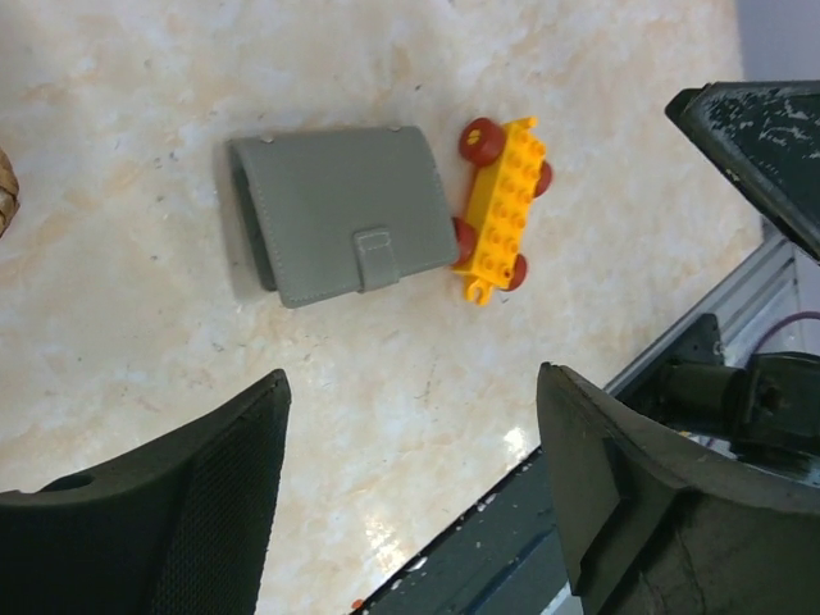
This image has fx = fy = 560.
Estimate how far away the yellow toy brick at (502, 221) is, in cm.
33.5
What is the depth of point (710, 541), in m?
0.064
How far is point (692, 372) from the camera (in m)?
0.472
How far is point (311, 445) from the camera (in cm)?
29.5
